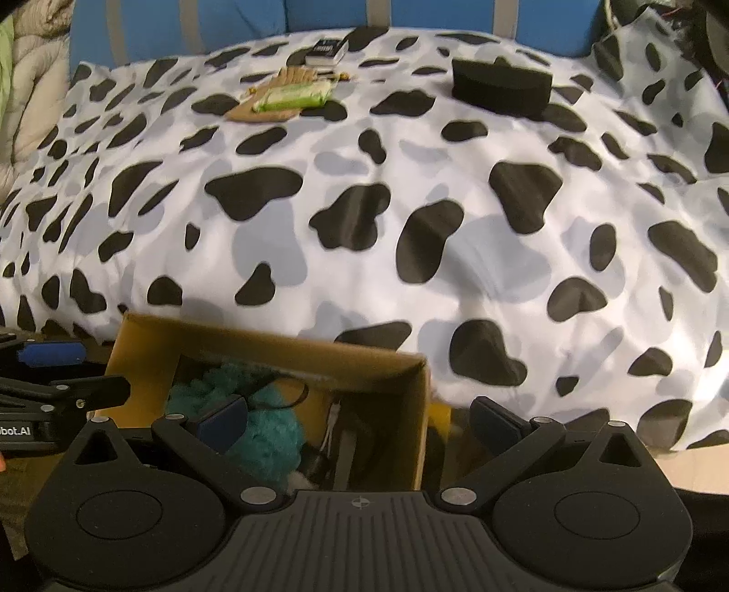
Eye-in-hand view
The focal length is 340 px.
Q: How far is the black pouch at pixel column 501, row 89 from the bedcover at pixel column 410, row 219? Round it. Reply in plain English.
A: Around 0.20 m.
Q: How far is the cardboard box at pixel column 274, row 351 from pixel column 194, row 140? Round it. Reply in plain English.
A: Around 0.32 m.
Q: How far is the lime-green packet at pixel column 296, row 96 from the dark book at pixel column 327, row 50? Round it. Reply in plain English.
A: Around 0.16 m.
